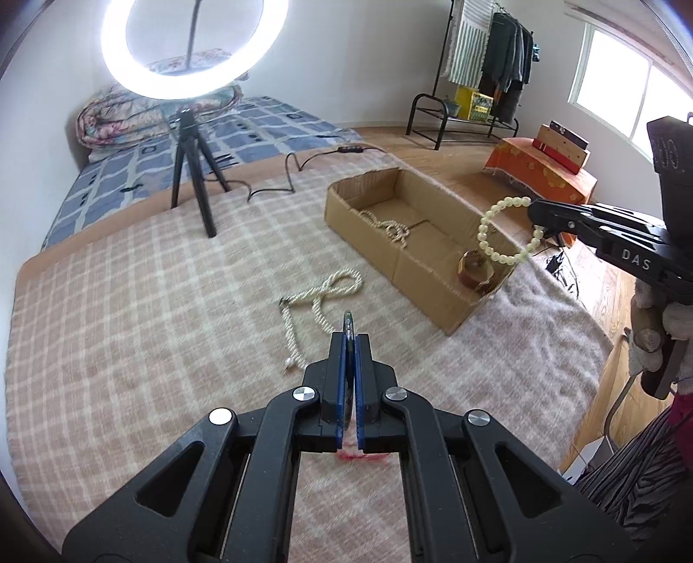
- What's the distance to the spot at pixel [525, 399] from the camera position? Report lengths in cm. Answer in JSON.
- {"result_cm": 24.2}
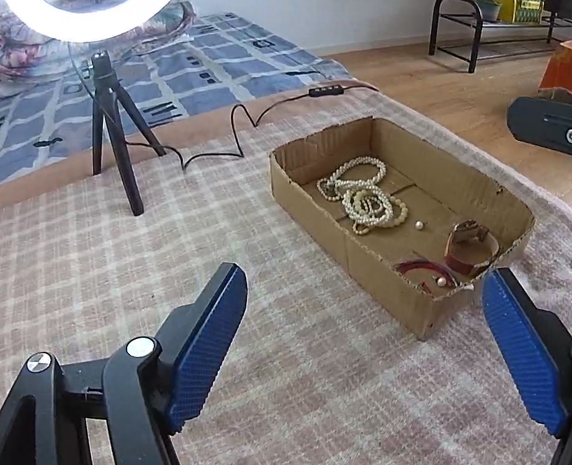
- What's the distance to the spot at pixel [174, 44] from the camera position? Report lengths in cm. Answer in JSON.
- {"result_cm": 110.9}
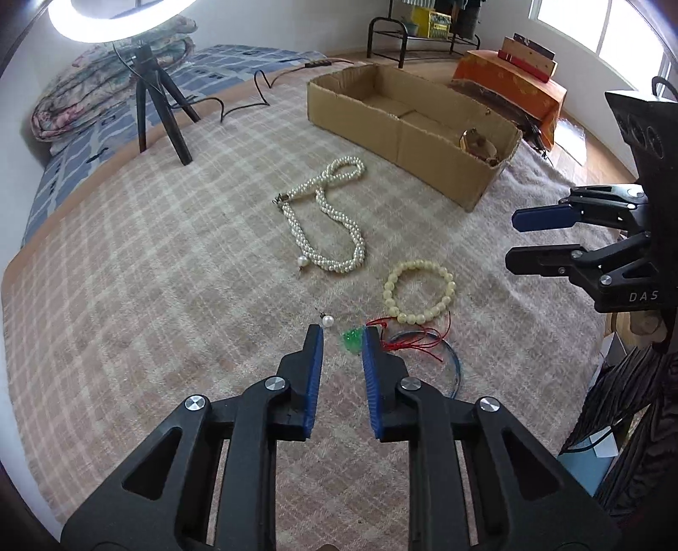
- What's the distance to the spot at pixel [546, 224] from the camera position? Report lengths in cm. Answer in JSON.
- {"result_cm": 15.5}
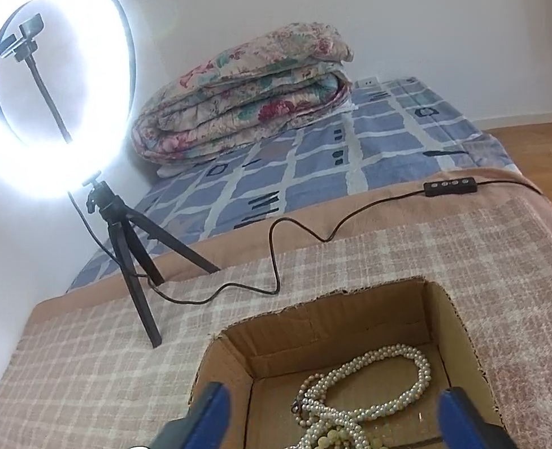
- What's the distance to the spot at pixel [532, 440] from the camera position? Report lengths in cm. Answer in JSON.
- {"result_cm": 13.5}
